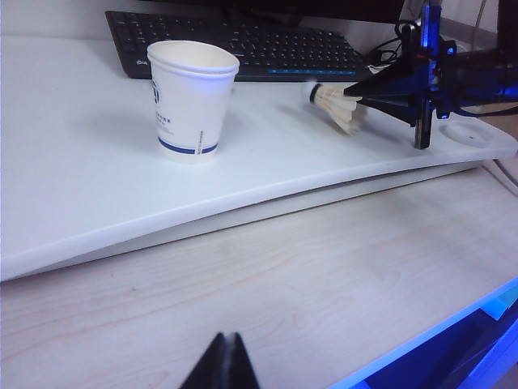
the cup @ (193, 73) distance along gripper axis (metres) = 0.22
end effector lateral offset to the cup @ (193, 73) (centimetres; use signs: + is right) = -5
